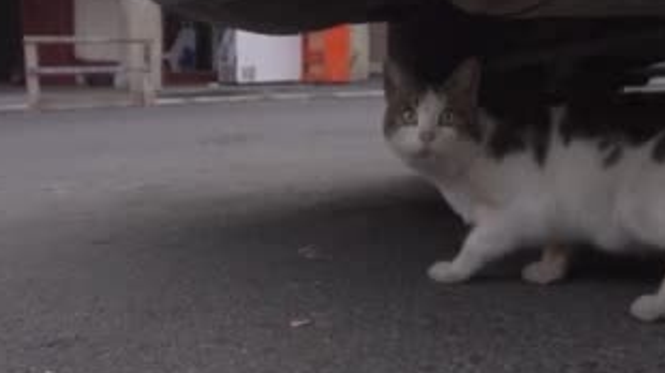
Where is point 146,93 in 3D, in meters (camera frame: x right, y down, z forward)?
(-1.74, -0.88, 10.35)

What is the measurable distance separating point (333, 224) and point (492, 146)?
33.2 inches

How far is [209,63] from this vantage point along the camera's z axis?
17979mm

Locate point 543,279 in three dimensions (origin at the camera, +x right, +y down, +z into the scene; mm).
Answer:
(432, 192, 2186)

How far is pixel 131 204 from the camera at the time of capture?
11.7 ft

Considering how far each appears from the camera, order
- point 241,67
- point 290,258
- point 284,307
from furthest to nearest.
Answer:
point 241,67
point 290,258
point 284,307

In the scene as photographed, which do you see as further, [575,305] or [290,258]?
[290,258]

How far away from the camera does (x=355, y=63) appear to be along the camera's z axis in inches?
591

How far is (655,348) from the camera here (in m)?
1.73

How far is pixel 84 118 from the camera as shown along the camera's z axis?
828 centimetres

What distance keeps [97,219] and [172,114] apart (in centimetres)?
539

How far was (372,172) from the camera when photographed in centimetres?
417

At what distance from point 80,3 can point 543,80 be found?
15.4 meters

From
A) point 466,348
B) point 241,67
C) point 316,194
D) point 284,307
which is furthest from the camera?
point 241,67

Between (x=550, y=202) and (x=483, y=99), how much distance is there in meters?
0.36

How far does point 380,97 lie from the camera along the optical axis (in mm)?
10284

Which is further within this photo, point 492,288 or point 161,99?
point 161,99

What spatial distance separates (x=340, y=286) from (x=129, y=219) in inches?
46.1

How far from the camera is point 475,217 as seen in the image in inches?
87.9

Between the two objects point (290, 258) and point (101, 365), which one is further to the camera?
point (290, 258)

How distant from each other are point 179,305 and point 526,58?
44.7 inches

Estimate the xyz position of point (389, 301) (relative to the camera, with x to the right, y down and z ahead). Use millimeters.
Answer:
(111, 222, 2096)

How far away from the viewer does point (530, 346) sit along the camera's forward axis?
5.77ft
